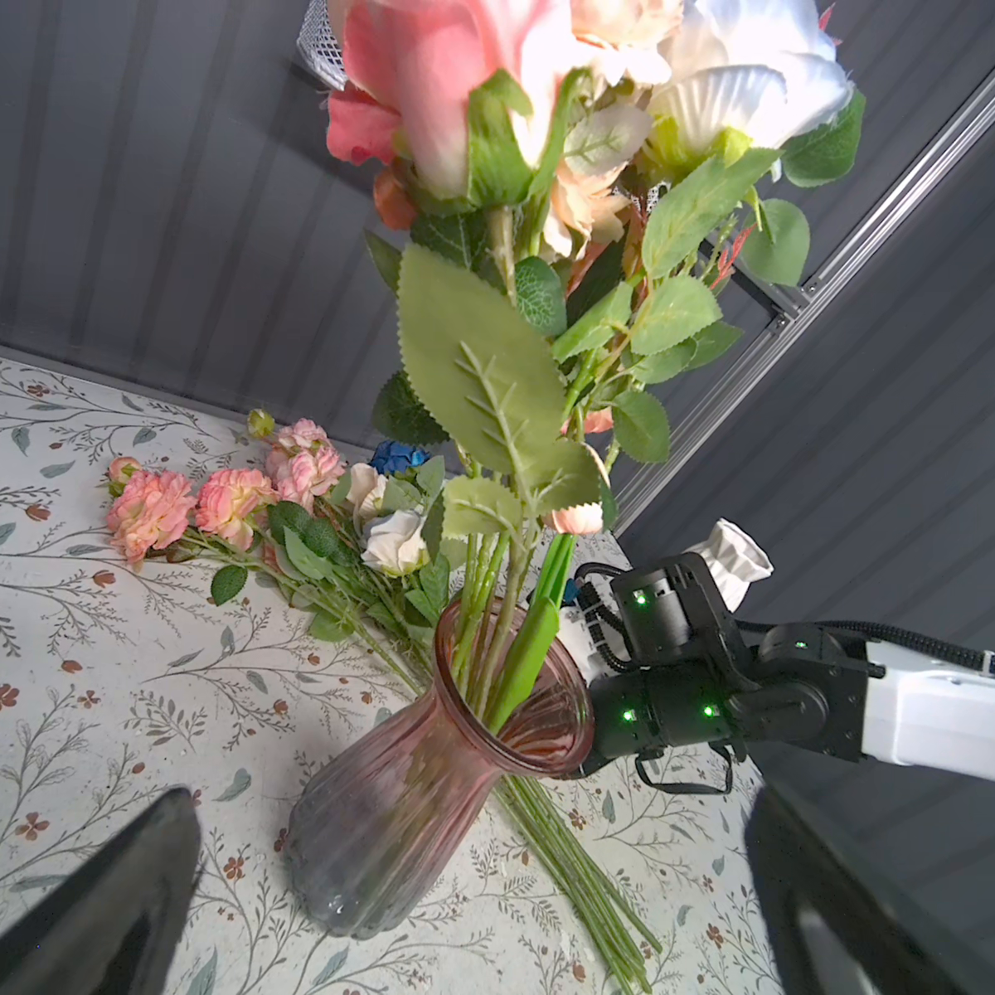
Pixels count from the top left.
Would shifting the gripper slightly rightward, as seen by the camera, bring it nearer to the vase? no
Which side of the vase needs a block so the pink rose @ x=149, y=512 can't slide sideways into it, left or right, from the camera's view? left
